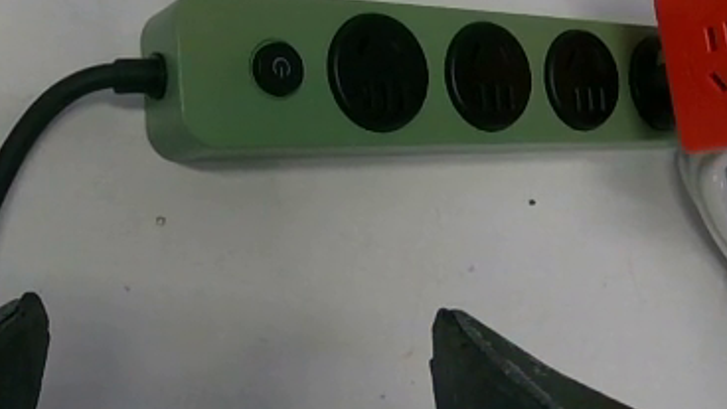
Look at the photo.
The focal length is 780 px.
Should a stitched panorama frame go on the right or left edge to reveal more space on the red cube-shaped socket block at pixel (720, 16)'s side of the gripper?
right

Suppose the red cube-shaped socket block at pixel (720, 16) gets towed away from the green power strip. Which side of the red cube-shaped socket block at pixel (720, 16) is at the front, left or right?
right

